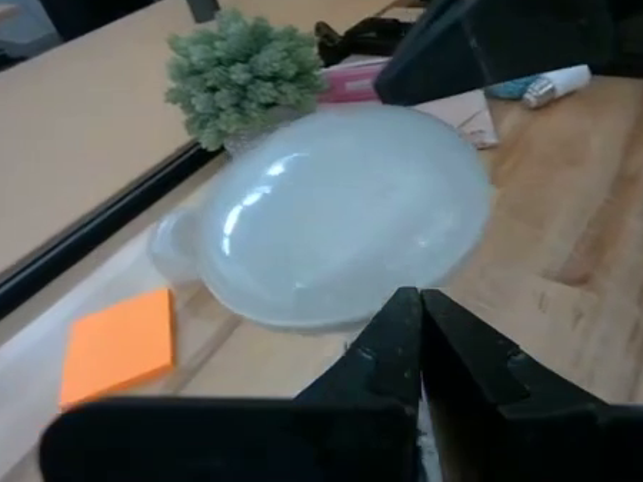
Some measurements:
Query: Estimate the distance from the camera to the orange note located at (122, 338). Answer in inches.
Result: ~12.9in.
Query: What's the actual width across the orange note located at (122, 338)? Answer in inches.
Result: ~3.0in.
